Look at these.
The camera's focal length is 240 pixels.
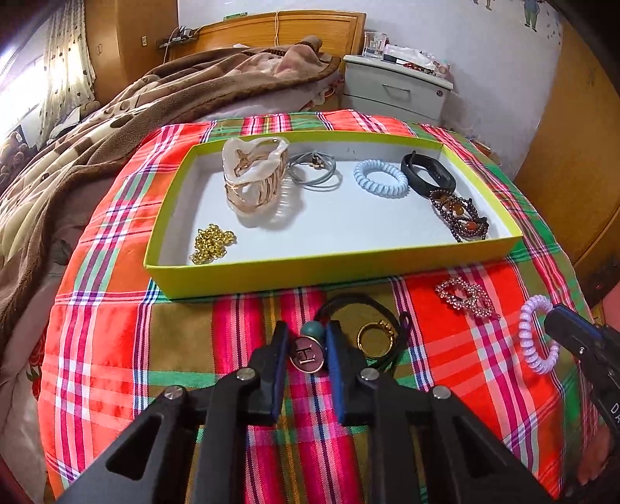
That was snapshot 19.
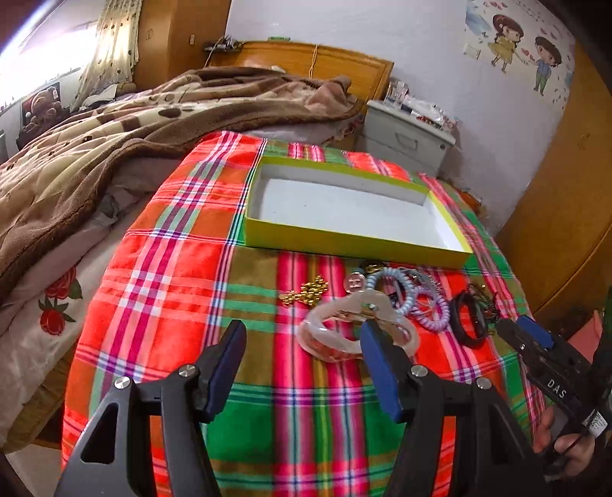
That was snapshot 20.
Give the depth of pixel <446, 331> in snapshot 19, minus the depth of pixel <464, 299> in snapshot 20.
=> -96 millimetres.
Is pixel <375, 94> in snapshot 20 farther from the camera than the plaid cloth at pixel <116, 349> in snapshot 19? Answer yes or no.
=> Yes.
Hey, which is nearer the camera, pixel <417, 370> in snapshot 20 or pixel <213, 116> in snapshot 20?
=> Pixel <417, 370> in snapshot 20.
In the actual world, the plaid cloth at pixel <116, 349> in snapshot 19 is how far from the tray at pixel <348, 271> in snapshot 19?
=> 152 millimetres.
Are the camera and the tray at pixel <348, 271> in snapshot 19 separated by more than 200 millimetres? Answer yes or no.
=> No.
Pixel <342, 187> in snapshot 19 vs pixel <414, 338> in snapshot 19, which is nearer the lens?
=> Pixel <414, 338> in snapshot 19.
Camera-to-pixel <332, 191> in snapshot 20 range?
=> 322 millimetres.
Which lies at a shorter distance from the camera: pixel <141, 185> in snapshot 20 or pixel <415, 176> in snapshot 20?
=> Pixel <141, 185> in snapshot 20.
